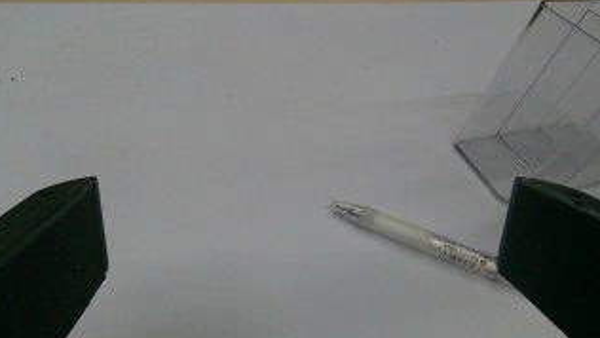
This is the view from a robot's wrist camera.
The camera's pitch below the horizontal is 45 deg.
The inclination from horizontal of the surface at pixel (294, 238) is 0 deg.
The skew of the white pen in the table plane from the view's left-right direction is 20 deg.
